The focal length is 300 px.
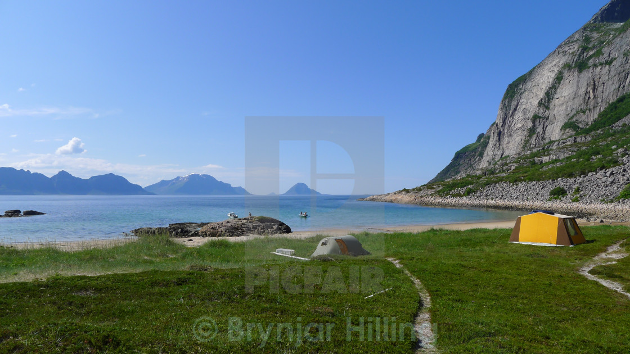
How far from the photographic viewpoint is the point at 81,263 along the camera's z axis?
17.4 m

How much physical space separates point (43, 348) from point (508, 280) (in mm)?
16990

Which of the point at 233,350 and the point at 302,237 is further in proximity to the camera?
the point at 302,237

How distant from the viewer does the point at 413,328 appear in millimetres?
9109

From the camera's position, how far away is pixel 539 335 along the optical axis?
8609mm

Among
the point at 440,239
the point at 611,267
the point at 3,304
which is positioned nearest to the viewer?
the point at 3,304

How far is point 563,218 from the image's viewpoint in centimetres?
2553

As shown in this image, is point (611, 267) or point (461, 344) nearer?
point (461, 344)

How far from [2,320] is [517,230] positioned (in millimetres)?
33584

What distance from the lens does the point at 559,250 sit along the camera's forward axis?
2284 centimetres

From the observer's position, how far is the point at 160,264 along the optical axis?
59.3 ft

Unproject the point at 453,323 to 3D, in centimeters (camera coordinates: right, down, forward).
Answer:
(431, 456, 934)

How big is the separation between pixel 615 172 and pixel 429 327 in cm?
9886

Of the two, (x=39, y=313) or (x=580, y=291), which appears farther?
(x=580, y=291)

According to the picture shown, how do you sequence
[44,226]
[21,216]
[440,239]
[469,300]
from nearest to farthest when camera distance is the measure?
[469,300]
[440,239]
[44,226]
[21,216]

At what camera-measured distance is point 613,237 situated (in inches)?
1025

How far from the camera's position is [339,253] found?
20.2 m

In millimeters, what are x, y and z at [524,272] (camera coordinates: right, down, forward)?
(11269, 5128, 16156)

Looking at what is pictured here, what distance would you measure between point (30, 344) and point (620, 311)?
57.0 ft

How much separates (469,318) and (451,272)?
252 inches

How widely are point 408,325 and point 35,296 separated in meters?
11.9

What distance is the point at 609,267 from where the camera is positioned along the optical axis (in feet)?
55.7

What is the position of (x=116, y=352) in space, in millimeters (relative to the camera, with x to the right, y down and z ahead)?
(-4313, 3824, 6535)
